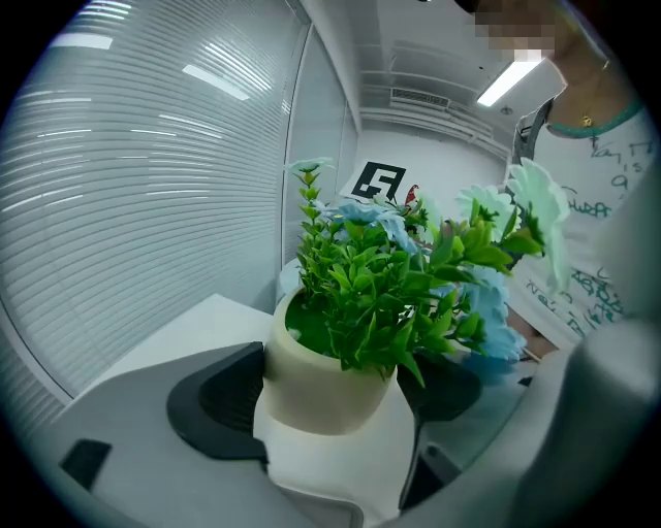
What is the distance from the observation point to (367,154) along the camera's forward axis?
2.442 metres

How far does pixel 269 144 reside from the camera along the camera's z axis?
1.962 feet

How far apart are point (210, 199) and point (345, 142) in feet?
6.342

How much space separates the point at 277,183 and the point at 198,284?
610 millimetres

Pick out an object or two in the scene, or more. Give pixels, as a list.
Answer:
- cream pot [321, 383]

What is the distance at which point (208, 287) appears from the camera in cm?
49.9

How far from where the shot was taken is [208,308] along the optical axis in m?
0.381

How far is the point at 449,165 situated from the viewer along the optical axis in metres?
2.142

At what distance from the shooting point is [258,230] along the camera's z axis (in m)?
0.719

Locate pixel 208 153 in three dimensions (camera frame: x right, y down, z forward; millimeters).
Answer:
(-398, -365, 362)

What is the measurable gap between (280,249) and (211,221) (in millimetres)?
488

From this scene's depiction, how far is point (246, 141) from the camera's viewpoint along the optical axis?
0.482 metres

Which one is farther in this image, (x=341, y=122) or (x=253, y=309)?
(x=341, y=122)

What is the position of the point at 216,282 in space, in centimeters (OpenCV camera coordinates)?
(-45.2, 6.7, 53.5)

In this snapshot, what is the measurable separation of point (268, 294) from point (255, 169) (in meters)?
0.682

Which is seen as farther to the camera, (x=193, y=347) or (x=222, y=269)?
(x=222, y=269)

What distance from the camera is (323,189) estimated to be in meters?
1.384

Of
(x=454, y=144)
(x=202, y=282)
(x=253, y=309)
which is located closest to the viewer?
(x=253, y=309)
